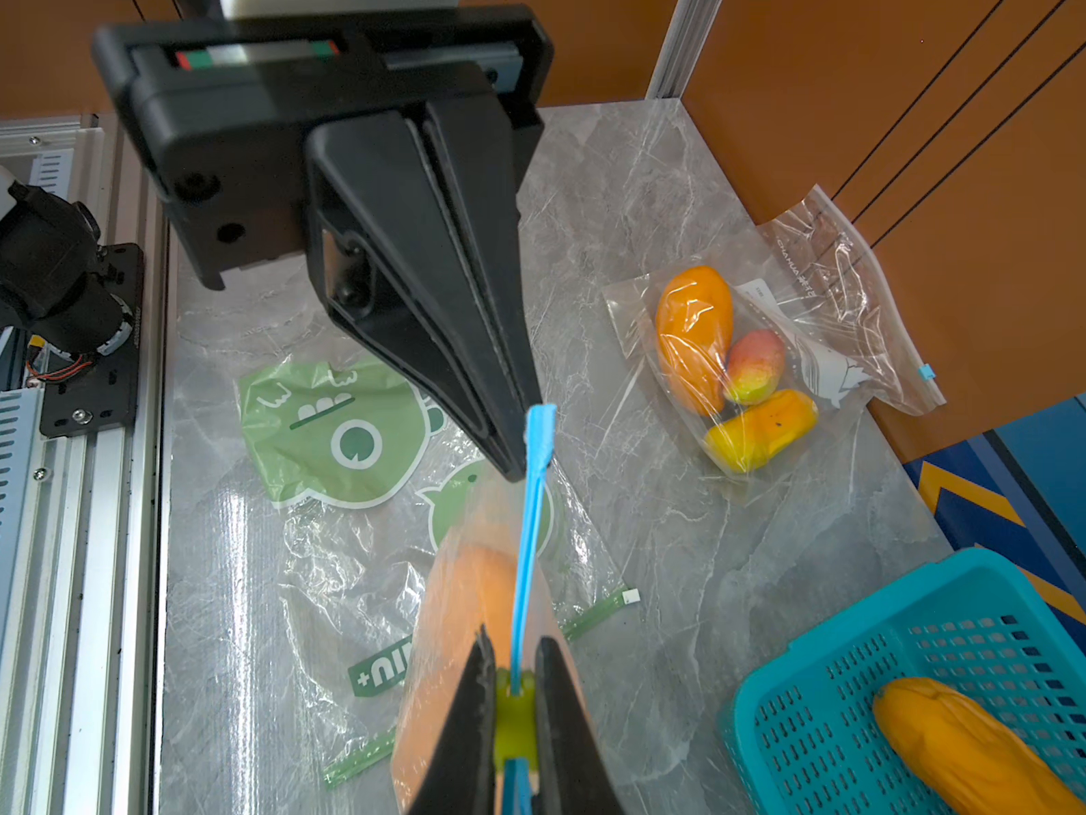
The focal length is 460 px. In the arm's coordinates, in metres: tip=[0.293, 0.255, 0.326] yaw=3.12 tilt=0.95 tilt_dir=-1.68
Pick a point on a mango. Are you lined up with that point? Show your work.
Mango: at (968, 753)
Where the gripper would land if lowered vertically: (519, 663)
Gap right in the picture: about 0.352 m
Gap up in the picture: about -0.050 m
Picture right, in the arm's axes = (cos(yaw), sin(yaw)) = (cos(3.12), sin(3.12)) = (-1.000, 0.022)
Picture up, in the arm's axes = (-sin(yaw), cos(yaw)) = (-0.022, -1.000)
Move = gap right * picture right + gap up * picture up = 0.352 * (-1.000, 0.022) + (-0.050) * (-0.022, -1.000) = (-0.351, 0.058) m
Target = tip + move = (0.293, 0.255) + (-0.351, 0.058) = (-0.058, 0.313) m
Distance to move = sqrt((-0.351)^2 + 0.058^2) = 0.356 m
Lined up (within 0.02 m)? 0.356 >= 0.02, so no
